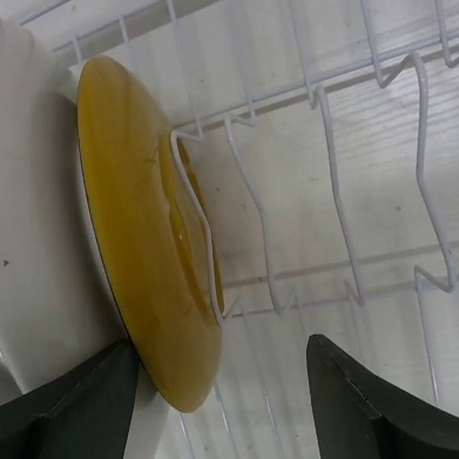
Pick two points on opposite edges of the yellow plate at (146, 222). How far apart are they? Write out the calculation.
Actual size ≈ 12.8 cm
Edge pixels: (101, 57), (197, 407)
Size in the image = √((197 - 101)² + (407 - 57)²) = 363 px
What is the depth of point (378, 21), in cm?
21.7
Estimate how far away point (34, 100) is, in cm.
12.7
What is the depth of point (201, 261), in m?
0.190
